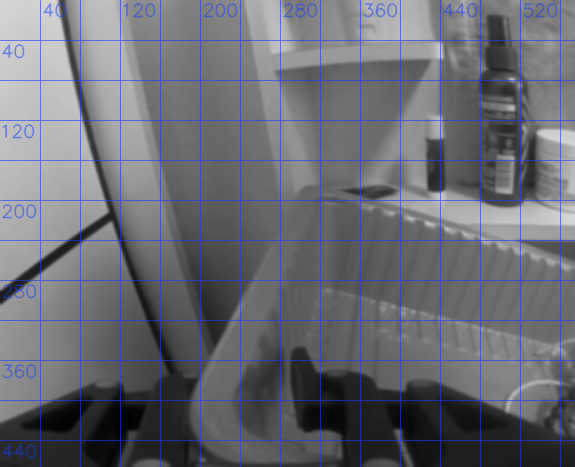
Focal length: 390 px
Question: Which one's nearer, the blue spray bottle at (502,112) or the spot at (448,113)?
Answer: The blue spray bottle at (502,112)

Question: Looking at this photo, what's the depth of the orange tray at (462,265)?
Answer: ~10.3 inches

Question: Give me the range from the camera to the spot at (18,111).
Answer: ~11.1 inches

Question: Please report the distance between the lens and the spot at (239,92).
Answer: ~14.7 inches

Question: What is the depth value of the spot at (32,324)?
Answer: ~11.5 inches

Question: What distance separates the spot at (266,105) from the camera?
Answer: ~10.8 inches

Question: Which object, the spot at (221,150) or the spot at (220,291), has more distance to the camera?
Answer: The spot at (220,291)

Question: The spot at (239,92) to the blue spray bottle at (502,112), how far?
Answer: ~9.6 inches

